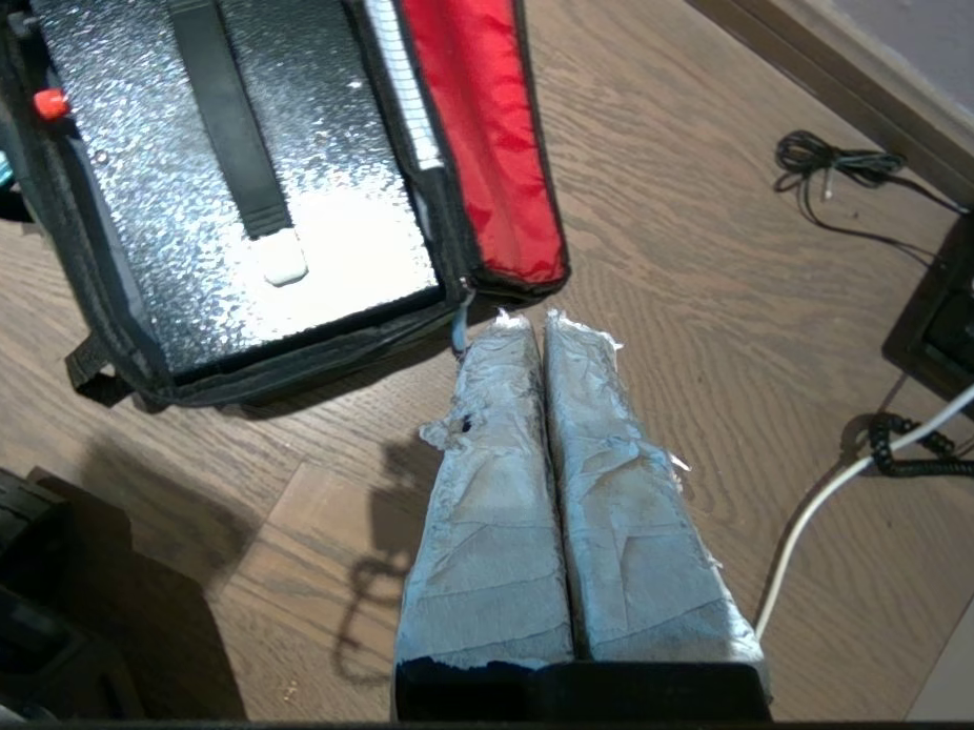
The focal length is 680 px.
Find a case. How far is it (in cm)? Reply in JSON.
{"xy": [151, 222], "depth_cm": 38.3}
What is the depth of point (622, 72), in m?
0.598
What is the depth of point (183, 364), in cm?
38.0
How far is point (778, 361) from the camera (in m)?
0.627
